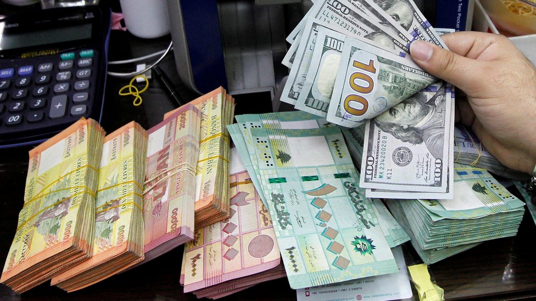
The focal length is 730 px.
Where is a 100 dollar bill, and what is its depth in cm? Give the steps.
Position in the image: (410, 144)
Edges: (383, 188), (447, 86)
Size in pixels = √((447 − 383)² + (188 − 86)²) = 120 px
True size ≈ 9.6 cm
Depth = focal length × true size ÷ size in pixels = 730 × 9.6 ÷ 120 = 58.4 cm
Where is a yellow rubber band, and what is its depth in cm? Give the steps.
Position in the image: (51, 206)
Edges: (17, 227), (90, 190)
Size in pixels = √((90 − 17)² + (227 − 190)²) = 82 px
True size ≈ 6.4 cm
Depth = focal length × true size ÷ size in pixels = 730 × 6.4 ÷ 82 = 57.0 cm
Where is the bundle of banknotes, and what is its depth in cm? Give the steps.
Position in the image: (314, 200)
Edges: (258, 114), (366, 276)
Size in pixels = √((366 − 258)² + (276 − 114)²) = 195 px
True size ≈ 15.2 cm
Depth = focal length × true size ÷ size in pixels = 730 × 15.2 ÷ 195 = 56.9 cm
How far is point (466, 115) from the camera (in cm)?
61.1
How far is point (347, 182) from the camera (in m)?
0.587
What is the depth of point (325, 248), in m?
0.543
